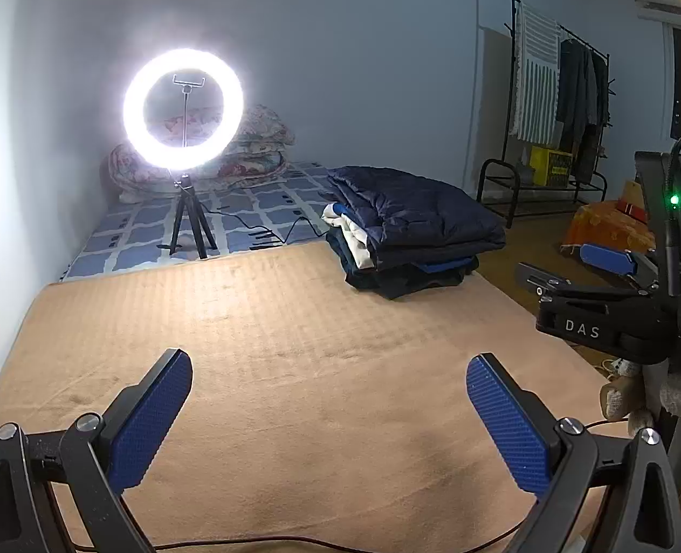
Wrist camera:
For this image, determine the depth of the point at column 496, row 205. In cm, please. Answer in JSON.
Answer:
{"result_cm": 209.7}
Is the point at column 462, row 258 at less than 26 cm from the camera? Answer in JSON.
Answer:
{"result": false}
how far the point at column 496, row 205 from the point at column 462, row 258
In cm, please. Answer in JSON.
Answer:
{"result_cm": 179.1}
